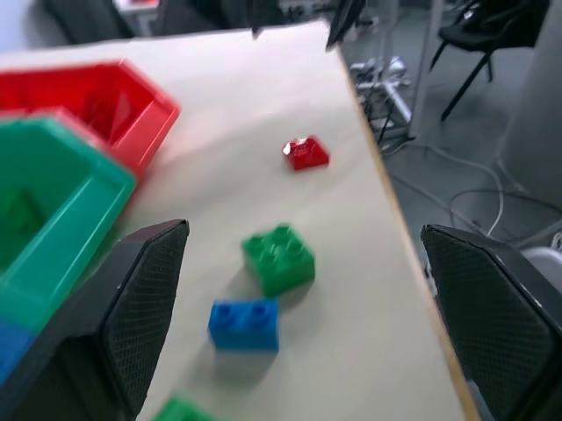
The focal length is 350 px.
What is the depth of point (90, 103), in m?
0.323
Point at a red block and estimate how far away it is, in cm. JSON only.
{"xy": [307, 153], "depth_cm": 29.4}
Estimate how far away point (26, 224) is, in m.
0.247
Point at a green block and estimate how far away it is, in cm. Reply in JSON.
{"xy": [277, 256], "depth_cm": 19.4}
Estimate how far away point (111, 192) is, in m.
0.225
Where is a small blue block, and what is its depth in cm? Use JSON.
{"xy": [241, 324], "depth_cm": 16.4}
